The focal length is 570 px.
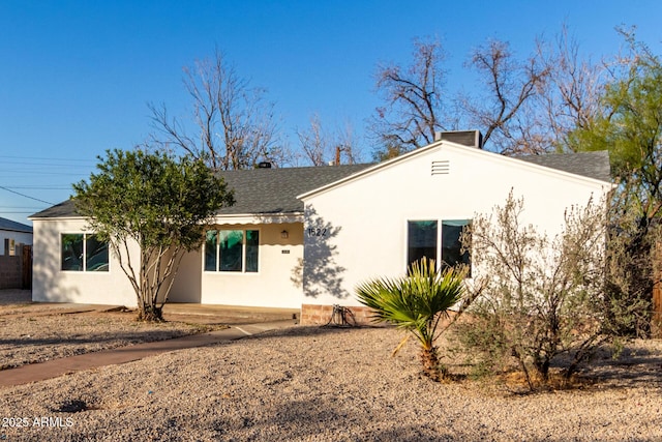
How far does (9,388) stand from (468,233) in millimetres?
6083

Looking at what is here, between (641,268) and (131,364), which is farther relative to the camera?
(131,364)

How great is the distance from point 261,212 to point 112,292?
5.50 meters

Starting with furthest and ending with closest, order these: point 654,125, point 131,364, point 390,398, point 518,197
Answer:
point 654,125 > point 518,197 > point 131,364 > point 390,398

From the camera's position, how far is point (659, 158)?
1631cm

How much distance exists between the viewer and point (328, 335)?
36.9 feet

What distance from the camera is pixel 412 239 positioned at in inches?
485

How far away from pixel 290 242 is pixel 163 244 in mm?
4192

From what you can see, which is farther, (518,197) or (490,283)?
(518,197)

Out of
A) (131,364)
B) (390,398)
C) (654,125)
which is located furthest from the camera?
(654,125)

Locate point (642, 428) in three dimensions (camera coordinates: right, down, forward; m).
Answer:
(3.01, 2.00, 5.50)

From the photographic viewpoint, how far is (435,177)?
12.1m

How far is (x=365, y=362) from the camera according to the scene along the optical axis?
8492mm

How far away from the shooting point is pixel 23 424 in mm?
5289

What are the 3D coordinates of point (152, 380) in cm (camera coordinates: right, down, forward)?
(-224, 200, 714)

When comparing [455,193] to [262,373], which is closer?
[262,373]

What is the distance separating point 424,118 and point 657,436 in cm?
2818

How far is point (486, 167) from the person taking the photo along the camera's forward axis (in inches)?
461

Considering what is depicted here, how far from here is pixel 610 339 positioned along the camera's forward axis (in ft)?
21.7

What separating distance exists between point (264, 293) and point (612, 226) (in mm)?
10673

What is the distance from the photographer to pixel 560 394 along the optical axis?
6.77 metres

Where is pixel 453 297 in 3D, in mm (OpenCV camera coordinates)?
(1599, 999, 7430)

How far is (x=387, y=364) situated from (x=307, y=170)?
36.5 feet
